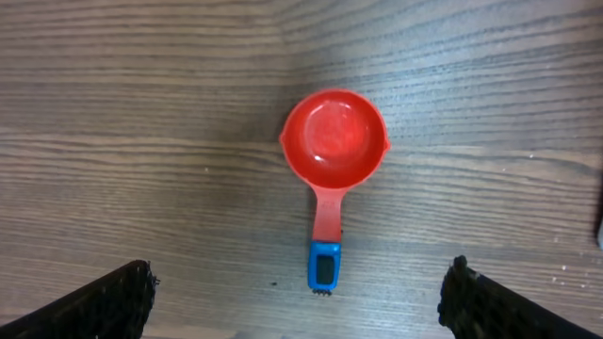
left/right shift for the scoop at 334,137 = Right: 2.2cm
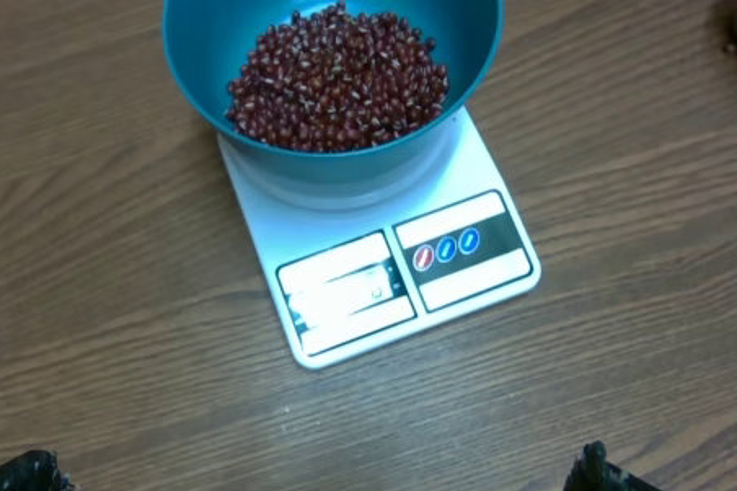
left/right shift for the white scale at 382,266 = Right: 3.5cm
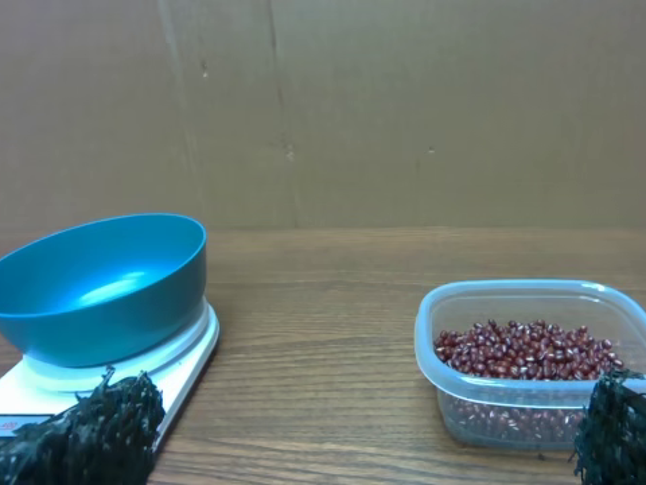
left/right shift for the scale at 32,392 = Left: 26.1cm
